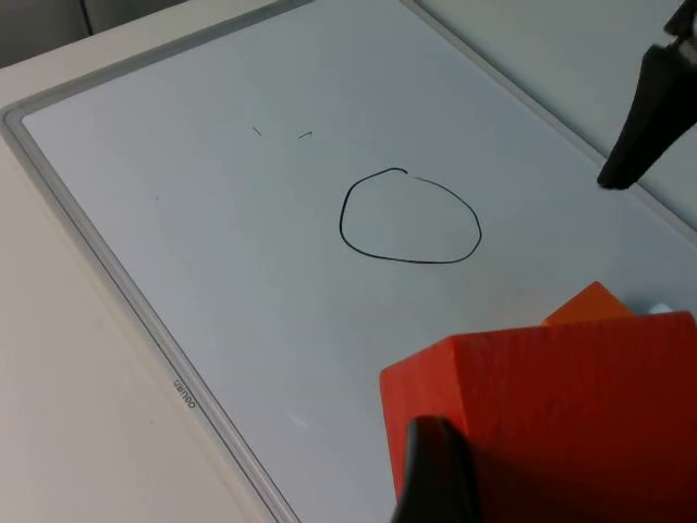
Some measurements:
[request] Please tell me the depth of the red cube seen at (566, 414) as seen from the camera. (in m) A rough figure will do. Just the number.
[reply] 0.11
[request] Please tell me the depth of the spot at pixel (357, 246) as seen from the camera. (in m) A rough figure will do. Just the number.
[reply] 0.49
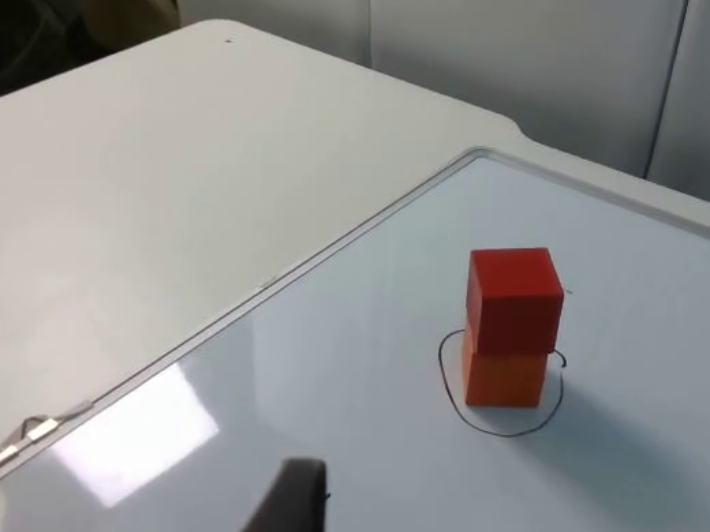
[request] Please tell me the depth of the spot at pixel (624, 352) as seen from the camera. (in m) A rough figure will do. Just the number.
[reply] 0.60
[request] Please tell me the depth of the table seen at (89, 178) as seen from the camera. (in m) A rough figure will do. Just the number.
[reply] 0.82
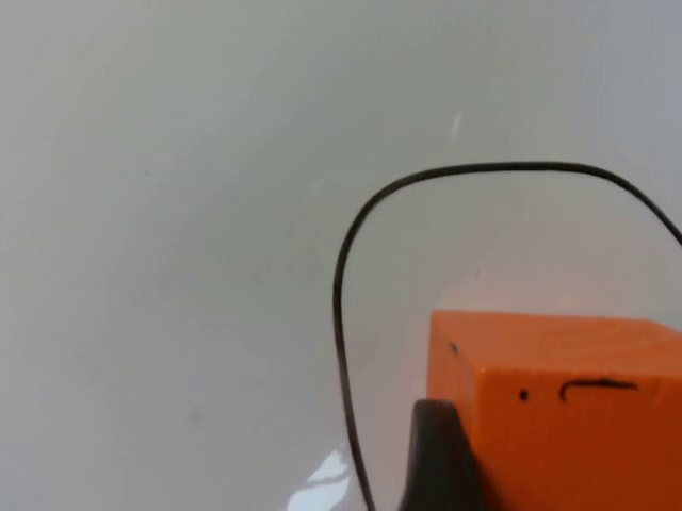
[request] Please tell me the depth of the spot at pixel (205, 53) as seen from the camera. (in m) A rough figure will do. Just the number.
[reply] 0.14
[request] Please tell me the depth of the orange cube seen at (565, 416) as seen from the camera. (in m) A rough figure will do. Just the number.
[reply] 0.10
